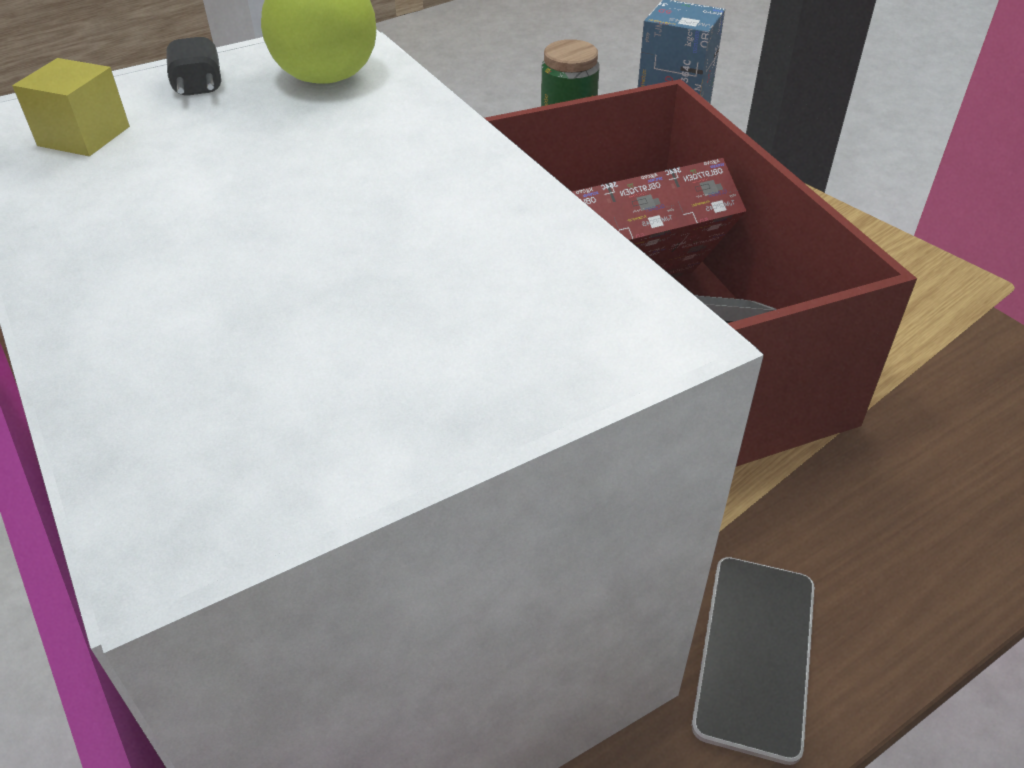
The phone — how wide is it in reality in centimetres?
approximately 7.5 centimetres
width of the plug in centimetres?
approximately 3.3 centimetres
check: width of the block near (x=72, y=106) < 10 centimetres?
yes
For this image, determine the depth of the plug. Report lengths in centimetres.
approximately 59.8 centimetres
